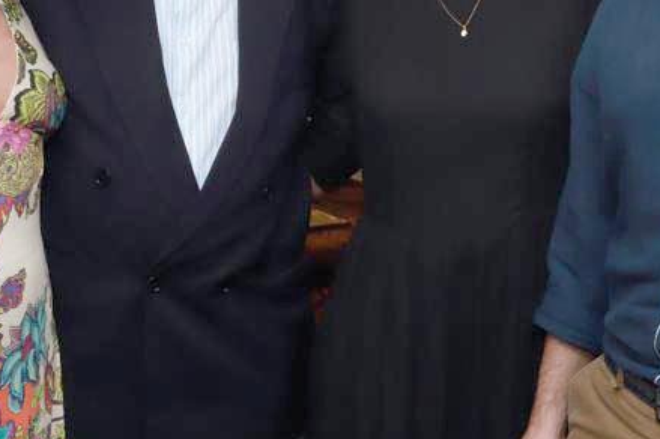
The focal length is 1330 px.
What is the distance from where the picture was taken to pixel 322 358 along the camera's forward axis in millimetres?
1991

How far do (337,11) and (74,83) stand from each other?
445mm

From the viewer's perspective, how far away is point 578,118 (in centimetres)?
176

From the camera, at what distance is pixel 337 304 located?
6.48ft

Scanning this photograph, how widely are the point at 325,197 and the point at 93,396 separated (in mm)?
2287

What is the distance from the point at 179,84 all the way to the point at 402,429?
1.94ft

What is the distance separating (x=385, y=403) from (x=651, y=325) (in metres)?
0.50

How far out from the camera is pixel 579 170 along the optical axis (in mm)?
1749

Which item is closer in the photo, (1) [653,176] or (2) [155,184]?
(1) [653,176]

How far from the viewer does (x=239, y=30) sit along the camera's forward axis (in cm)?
193

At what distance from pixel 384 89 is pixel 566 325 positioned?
0.43 meters

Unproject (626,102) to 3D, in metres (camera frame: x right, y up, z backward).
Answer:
(0.36, 0.14, -1.61)

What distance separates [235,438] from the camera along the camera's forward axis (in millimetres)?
1977

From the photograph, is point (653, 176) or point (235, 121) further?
point (235, 121)

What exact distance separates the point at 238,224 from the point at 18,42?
0.40m

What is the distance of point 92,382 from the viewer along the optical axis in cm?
192

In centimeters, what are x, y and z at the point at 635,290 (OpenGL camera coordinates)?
(37, -9, -162)

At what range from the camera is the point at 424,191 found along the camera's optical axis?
6.25ft

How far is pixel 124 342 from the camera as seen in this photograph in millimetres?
1904

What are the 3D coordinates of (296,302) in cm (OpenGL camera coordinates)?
(-5, -13, -204)
